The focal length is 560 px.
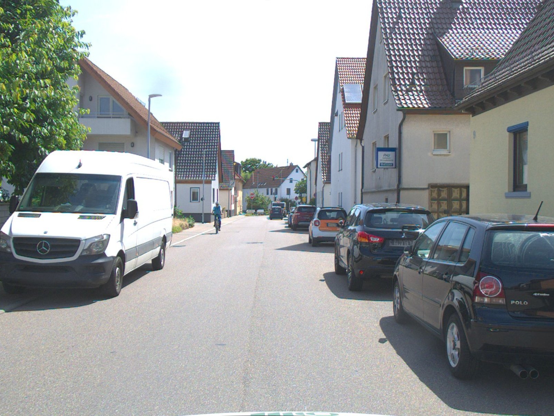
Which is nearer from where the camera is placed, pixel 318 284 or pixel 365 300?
pixel 365 300

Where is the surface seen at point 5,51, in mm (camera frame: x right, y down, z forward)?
(-4436, -2436, 9011)

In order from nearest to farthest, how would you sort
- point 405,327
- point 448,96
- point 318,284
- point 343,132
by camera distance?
point 405,327
point 318,284
point 448,96
point 343,132

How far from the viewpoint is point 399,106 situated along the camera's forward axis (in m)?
21.2

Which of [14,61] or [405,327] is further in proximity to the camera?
[14,61]

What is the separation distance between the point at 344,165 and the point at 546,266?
34761mm

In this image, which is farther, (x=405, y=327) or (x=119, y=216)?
(x=119, y=216)

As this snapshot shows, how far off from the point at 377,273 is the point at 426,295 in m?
3.77

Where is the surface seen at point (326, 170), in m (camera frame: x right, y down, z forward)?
(4.69, -3.44, 53.12)

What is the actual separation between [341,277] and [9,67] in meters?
7.71

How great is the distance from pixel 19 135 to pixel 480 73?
1793cm

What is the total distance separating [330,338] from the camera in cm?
661

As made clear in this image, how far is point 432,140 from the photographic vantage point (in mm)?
21748

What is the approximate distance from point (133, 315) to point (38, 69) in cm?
519

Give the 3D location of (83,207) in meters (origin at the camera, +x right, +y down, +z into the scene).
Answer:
(-3.44, -0.01, 9.85)

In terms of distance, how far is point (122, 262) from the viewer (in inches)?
391

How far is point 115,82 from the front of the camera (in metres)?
39.2

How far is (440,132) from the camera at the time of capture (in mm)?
21950

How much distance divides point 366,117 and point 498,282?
1007 inches

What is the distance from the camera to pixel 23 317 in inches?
316

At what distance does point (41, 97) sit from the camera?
9938 millimetres

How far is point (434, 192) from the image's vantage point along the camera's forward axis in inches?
934

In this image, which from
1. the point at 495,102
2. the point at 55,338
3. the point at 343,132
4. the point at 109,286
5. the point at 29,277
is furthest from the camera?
the point at 343,132
